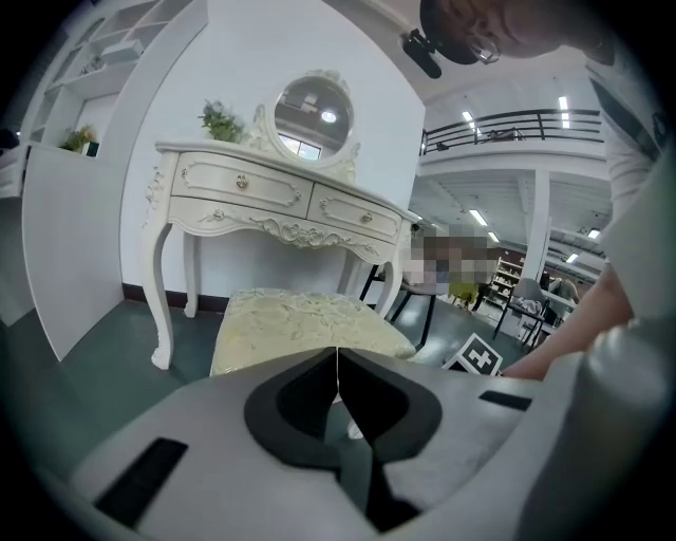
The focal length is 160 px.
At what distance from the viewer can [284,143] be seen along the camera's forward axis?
0.680 meters

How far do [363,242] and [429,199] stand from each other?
4.614 m

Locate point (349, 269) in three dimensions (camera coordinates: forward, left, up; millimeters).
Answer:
(1066, -74, 5)

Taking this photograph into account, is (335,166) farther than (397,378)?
Yes

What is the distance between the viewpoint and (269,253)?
85.7 centimetres

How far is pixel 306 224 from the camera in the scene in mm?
484

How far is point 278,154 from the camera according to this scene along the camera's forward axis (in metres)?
0.672

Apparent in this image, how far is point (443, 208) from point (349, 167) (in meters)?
4.734

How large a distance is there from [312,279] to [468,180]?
11.805 feet

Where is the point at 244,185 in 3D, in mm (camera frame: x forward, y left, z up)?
(358, 246, 225)

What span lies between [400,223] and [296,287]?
2.360 feet

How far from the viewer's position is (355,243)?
565 millimetres

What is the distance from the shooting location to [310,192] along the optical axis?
46.0 centimetres

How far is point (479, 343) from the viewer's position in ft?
0.620

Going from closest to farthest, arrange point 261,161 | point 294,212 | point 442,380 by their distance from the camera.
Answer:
point 442,380 < point 261,161 < point 294,212

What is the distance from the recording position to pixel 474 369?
6.30 inches

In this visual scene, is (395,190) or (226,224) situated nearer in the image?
(226,224)

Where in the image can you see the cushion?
(300, 323)
